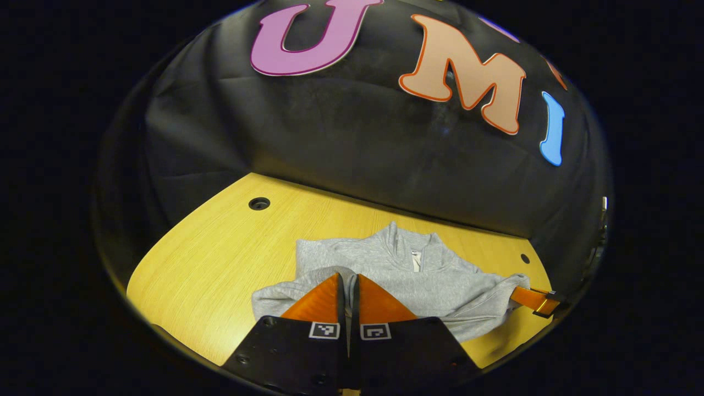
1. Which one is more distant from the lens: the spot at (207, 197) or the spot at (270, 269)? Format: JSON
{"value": "spot at (207, 197)"}
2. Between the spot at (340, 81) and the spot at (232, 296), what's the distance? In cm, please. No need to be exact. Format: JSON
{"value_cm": 47}
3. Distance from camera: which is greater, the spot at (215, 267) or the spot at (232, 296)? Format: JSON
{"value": "spot at (215, 267)"}
